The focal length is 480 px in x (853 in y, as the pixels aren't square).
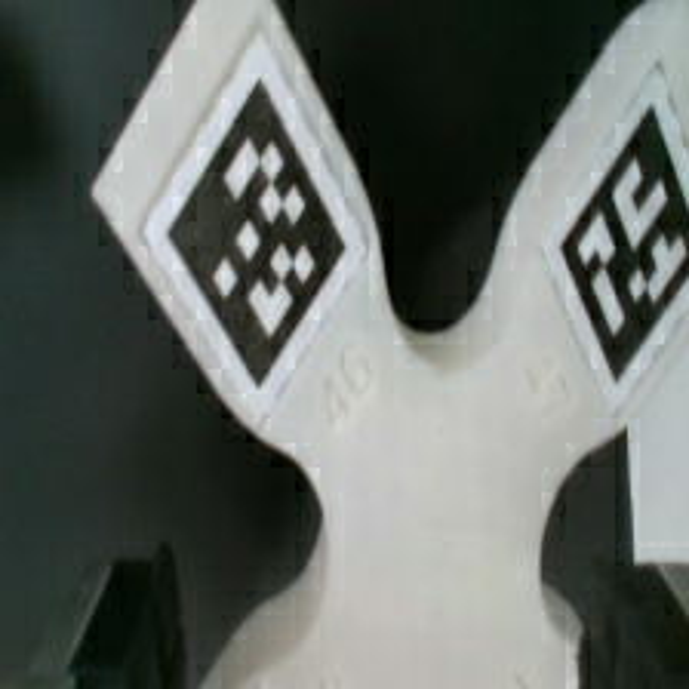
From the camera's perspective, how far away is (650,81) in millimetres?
81

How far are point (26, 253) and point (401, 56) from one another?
89 mm

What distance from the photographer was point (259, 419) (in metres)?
0.082

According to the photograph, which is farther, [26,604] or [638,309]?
[26,604]

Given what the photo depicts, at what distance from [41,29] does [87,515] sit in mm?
64

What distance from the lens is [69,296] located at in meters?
0.112

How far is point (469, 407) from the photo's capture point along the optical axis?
0.086 m

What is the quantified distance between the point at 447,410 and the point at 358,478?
0.056 feet

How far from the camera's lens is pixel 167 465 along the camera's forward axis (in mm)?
122

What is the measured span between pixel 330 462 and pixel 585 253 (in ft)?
0.159

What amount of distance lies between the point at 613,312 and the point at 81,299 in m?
0.112

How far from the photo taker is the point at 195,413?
0.121m

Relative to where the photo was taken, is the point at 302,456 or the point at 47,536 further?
the point at 47,536

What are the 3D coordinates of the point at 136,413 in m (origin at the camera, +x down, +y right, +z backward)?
(0.010, -0.052, -0.119)

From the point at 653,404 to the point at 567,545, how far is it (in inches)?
1.28

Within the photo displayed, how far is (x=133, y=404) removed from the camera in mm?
118

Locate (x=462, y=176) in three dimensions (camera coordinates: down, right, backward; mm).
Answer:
(-22, 28, -120)

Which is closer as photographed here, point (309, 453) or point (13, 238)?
point (309, 453)

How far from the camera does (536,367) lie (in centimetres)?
8.6

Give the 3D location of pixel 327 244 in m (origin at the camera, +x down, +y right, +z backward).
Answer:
(-0.009, -0.004, -0.079)

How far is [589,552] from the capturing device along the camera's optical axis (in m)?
0.143
